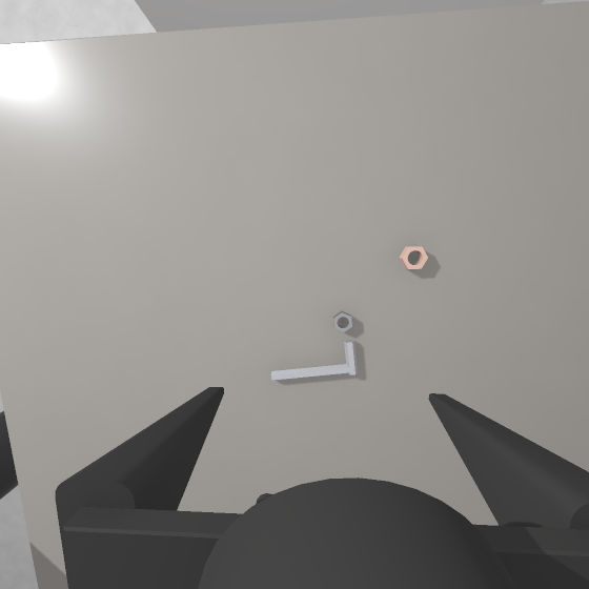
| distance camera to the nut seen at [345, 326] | 28.2 cm |
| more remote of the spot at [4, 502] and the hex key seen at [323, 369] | The spot at [4, 502] |
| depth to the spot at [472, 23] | 24.5 cm |
